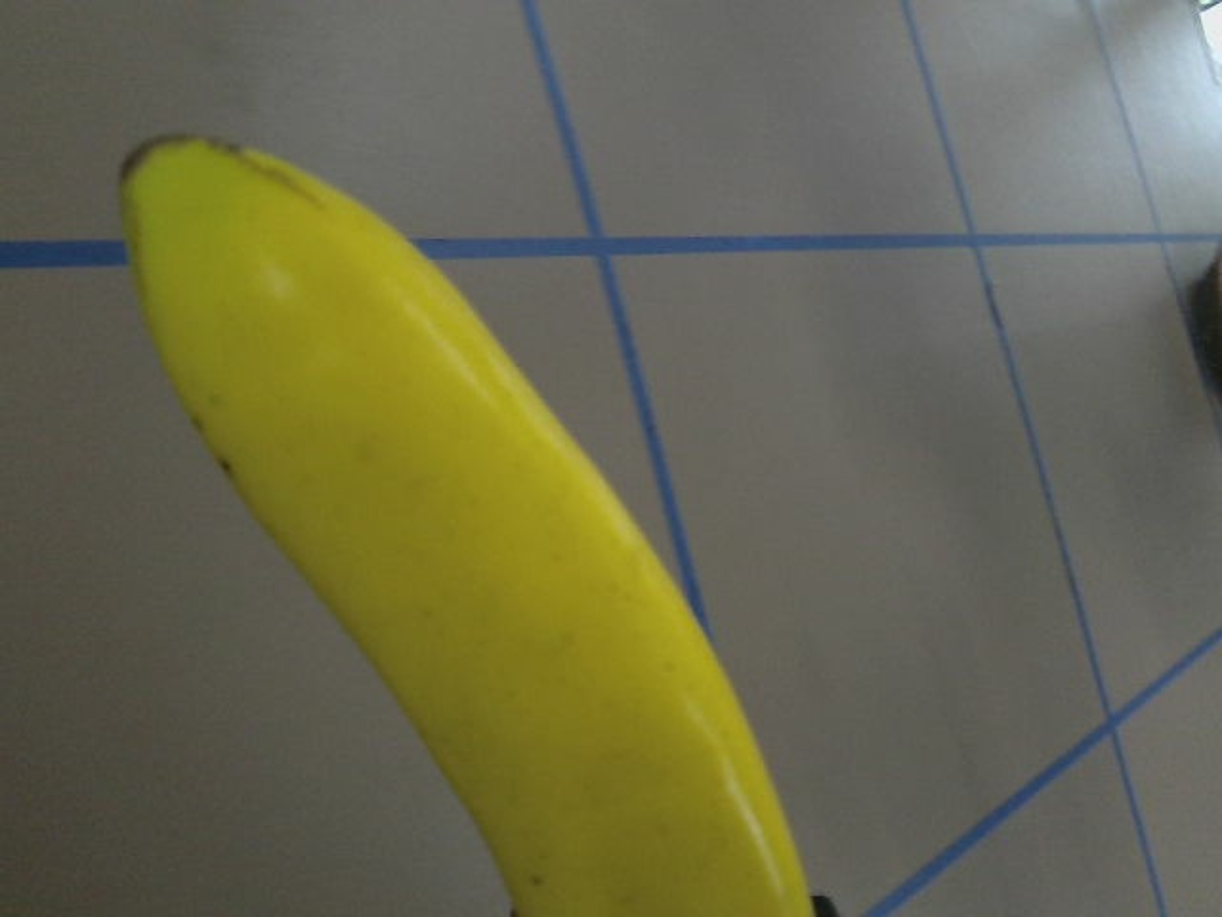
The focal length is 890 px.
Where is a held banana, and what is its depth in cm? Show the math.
Pixel: (480, 575)
Opposite edges: (343, 625), (592, 462)
Span in pixels = sqrt((592 - 343)^2 + (625 - 462)^2) = 298 px
Actual span: about 4.0 cm
Distance = focal length * actual span / span in pixels = 890 * 4.0 / 298 = 11.9 cm
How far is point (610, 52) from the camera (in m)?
0.511
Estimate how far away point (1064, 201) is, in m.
0.834
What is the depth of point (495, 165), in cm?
44.8
